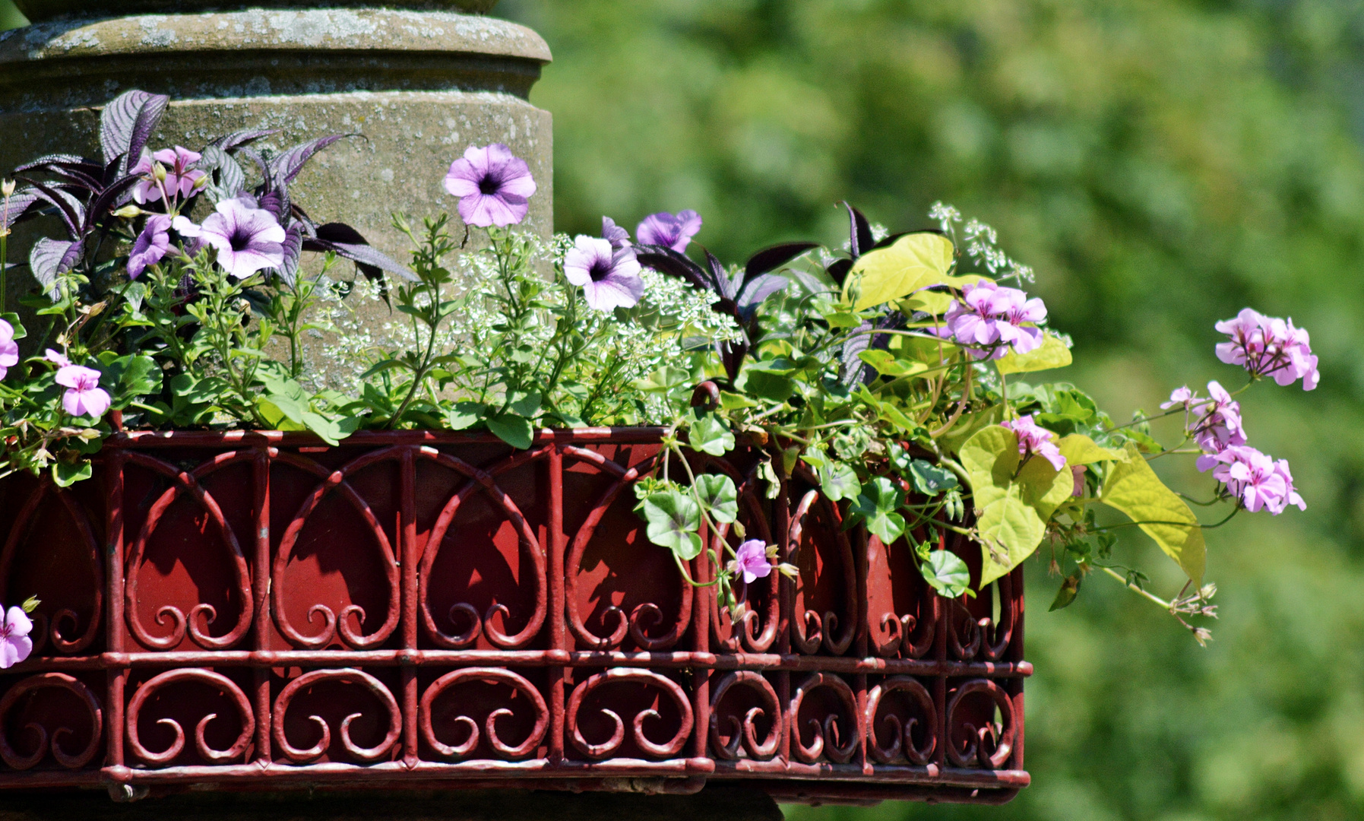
Does the purple petunia flower @ (239, 236) sit beyond the 0.8m mark from the camera? True or false? Answer: True
What's the distance between the surface at (422, 572) and the wrought iron scrollwork @ (492, 717), in m? A rough figure will do. Reply in plain English. Answer: Close to 0.1m.
How far is the metal scroll spiral @ (615, 613) to the dark purple leaf @ (355, 250), in m? A rough figure will do. Reply in plain English. Answer: The distance is about 0.3m.
Quick one: depth of the vertical iron bar @ (555, 604), in m? A rough figure will do. Reply in plain English. Answer: It's about 1.3m away.
distance from camera to the wrought iron scrollwork @ (492, 717), in m? A rough figure will do. Reply in plain English. Answer: That's 1.3m.
Given 0.7m, is the metal scroll spiral @ (615, 613) nearer the camera than that? True or false? Answer: False
Less than 0.7m between the lens and the dark purple leaf @ (355, 250)? True or false? Answer: False
